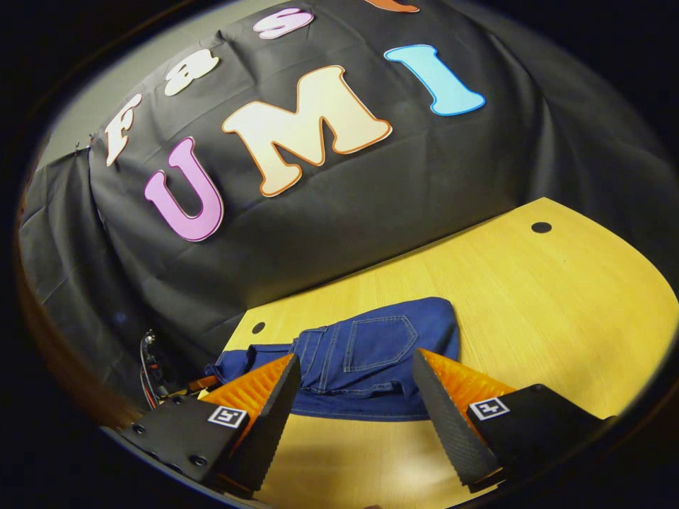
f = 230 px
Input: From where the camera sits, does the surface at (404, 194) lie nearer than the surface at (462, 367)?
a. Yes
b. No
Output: b
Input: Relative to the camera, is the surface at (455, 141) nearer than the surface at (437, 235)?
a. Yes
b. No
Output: a
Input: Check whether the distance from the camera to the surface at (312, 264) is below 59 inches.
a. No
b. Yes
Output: b
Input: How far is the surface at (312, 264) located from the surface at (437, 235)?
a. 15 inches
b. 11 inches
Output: a
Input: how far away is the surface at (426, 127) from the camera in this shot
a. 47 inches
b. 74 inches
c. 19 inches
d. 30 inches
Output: c
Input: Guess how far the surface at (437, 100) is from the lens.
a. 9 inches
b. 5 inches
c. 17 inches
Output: c
